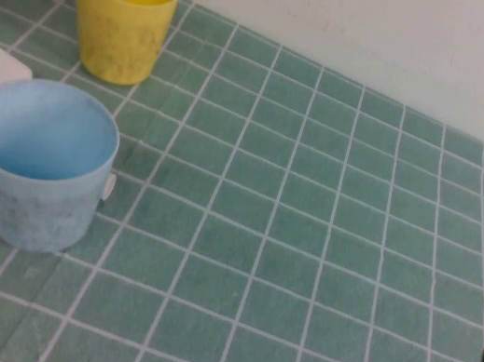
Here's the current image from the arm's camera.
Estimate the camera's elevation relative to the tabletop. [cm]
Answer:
33.4 centimeters.
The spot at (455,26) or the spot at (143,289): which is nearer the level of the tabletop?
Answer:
The spot at (143,289).
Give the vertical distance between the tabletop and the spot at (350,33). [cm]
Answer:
4.4 centimeters.
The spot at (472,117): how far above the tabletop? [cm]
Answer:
1.8 centimeters.
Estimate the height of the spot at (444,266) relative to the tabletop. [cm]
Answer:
0.0 centimeters.
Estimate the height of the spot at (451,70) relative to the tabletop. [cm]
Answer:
5.6 centimeters.
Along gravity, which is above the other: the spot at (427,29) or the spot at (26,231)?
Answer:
The spot at (427,29).
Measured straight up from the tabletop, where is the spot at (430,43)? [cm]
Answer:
7.2 centimeters.
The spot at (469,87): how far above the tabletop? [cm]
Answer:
4.9 centimeters.
